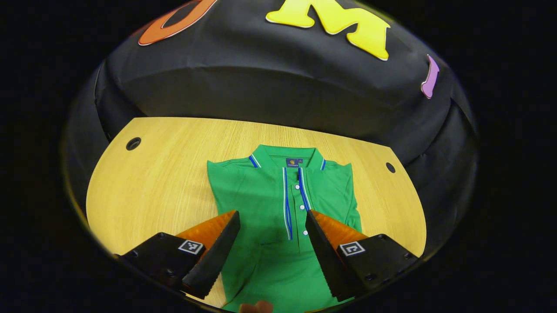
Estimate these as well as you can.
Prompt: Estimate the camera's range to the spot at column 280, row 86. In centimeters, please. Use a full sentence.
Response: By my estimate, the spot at column 280, row 86 is 29.1 cm from the camera.

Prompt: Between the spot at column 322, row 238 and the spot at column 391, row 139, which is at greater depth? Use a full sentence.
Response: Of the spot at column 322, row 238 and the spot at column 391, row 139, the one with the larger depth is the spot at column 391, row 139.

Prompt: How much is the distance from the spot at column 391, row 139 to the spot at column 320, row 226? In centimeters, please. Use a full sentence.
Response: From the spot at column 391, row 139 to the spot at column 320, row 226 it is 59.4 cm.

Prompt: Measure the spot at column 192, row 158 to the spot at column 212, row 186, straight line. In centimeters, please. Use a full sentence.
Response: The direct distance between the spot at column 192, row 158 and the spot at column 212, row 186 works out to 8.7 cm.

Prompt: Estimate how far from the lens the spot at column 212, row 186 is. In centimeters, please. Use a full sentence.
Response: The distance between the lens and the spot at column 212, row 186 is 21.4 cm.

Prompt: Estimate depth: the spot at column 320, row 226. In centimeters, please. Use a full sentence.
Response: The camera is separated from the spot at column 320, row 226 by 10.9 cm.

